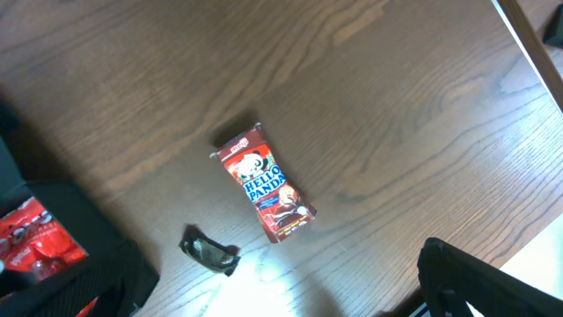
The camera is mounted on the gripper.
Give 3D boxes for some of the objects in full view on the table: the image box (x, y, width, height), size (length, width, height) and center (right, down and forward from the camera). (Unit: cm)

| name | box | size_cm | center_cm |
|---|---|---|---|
| black candy wrapper | [179, 227, 61, 49] | [8.0, 3.5, 2.5] | [-9.7, 12.6, 38.4] |

